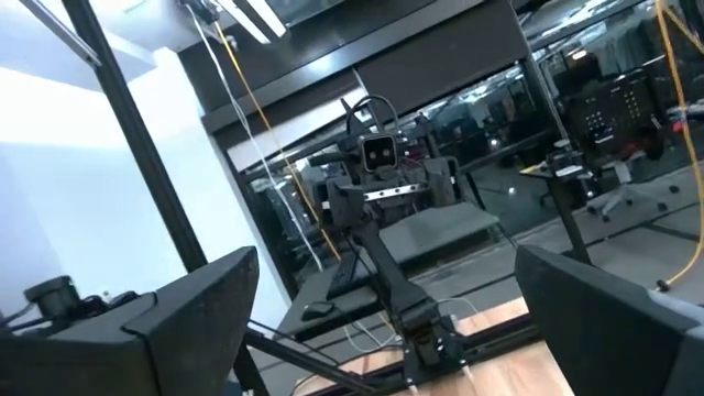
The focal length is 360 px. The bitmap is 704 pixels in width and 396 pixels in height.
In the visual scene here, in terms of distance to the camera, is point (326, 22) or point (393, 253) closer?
point (393, 253)

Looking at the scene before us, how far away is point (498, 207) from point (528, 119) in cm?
89.5

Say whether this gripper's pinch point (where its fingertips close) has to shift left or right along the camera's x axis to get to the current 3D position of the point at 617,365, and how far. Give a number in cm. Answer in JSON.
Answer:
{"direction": "right", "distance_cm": 4.1}

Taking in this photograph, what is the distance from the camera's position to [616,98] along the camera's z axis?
204.4cm

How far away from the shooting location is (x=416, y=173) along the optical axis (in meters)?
0.482

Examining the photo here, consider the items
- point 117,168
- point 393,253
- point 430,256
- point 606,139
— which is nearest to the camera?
point 430,256

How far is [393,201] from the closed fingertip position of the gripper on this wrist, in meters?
0.385

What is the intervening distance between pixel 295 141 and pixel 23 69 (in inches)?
83.15

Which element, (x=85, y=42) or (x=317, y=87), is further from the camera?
(x=317, y=87)

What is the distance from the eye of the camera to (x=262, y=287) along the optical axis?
3.462 meters

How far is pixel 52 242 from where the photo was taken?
223.4cm

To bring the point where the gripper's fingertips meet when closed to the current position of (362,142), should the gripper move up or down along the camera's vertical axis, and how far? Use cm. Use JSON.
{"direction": "up", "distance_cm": 9.8}

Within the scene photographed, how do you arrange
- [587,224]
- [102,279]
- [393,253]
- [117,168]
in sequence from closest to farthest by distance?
[393,253], [102,279], [117,168], [587,224]

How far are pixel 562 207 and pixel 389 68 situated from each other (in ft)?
6.483

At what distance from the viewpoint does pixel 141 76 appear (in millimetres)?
3265

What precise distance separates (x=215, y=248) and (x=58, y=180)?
1.254m

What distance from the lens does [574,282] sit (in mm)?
82

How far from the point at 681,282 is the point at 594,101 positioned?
1102mm

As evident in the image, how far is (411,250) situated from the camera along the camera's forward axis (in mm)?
1102

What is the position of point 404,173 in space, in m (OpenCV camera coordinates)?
(0.061, -0.034, 0.486)

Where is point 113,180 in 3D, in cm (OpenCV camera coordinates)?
(-189.9, -13.2, 273.4)

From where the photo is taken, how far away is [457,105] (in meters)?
3.487

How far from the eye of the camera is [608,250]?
259.2cm

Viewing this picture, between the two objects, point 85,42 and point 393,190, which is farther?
point 85,42

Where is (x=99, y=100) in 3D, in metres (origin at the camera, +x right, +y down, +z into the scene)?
(-2.160, -0.810, 2.934)

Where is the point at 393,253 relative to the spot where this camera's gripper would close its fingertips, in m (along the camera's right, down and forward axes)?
(0.100, 0.161, 1.047)

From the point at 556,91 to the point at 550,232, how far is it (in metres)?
1.359
